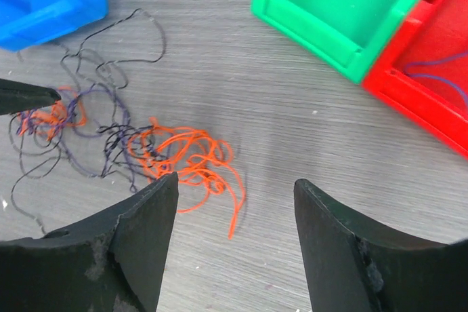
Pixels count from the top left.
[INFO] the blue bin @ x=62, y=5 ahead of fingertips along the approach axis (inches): 9.3
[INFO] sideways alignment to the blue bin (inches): left by 7.5
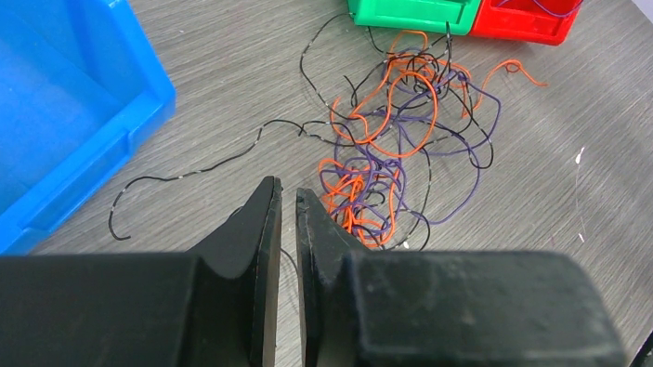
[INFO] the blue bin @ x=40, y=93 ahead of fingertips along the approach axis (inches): 5.1
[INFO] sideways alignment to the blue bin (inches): left by 7.0
